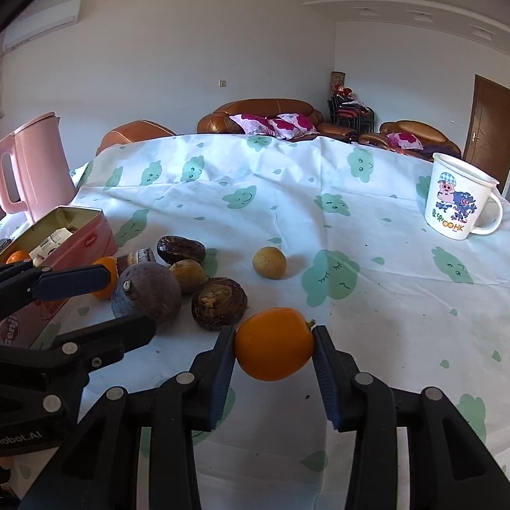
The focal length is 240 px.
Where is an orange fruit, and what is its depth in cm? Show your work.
Location: (274, 342)
Edges: (238, 361), (309, 326)
Apparent size = sqrt((309 - 238)^2 + (361 - 326)^2) = 79 px
Real size ≈ 3.7 cm
Distance = focal length * real size / apparent size = 240 * 3.7 / 79 = 11.2 cm
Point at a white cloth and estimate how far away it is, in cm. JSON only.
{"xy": [418, 328], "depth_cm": 15.5}
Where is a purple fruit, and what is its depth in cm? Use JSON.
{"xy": [148, 289], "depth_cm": 12.8}
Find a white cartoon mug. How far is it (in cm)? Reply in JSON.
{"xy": [459, 190], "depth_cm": 21.4}
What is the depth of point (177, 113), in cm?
207.2
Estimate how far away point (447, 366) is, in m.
0.128
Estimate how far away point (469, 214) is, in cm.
22.4
